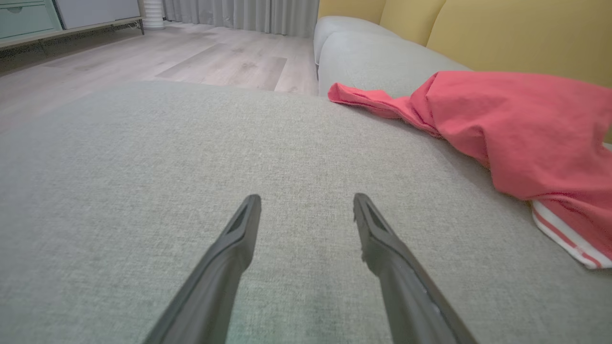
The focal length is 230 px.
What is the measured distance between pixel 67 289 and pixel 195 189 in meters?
0.085

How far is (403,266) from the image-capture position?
0.069m

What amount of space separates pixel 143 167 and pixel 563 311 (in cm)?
29.7

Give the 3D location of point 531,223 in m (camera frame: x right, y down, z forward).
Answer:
(0.175, 0.032, 0.175)

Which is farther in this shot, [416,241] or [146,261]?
[416,241]

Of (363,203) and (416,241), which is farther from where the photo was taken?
(416,241)

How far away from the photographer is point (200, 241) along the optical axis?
5.42 inches

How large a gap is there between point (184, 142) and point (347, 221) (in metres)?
0.161

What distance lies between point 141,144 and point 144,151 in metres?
0.013

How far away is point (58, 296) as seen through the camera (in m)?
0.108

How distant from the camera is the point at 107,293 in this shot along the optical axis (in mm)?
112

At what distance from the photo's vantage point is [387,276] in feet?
0.244

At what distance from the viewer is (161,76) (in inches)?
54.73

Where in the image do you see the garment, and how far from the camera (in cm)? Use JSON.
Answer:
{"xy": [502, 129], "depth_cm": 18.0}

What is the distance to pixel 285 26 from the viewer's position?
10.227 feet

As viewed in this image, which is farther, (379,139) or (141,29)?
(141,29)

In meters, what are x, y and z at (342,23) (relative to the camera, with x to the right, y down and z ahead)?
(0.260, -1.139, 1.645)

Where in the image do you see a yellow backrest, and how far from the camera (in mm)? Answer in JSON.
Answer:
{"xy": [502, 33], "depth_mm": 813}

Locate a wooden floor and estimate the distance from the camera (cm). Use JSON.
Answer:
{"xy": [167, 57], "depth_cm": 172.2}

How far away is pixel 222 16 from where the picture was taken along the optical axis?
3.059 metres
